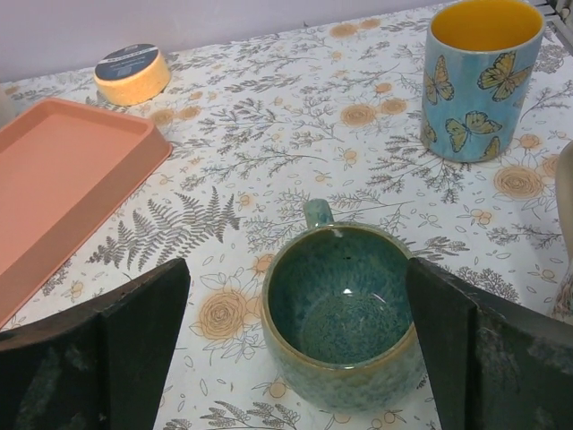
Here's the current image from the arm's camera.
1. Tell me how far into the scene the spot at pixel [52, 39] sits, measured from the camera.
64.2 centimetres
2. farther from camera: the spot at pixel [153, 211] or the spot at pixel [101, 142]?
the spot at pixel [101, 142]
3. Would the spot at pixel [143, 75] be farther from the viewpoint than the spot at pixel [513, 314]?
yep
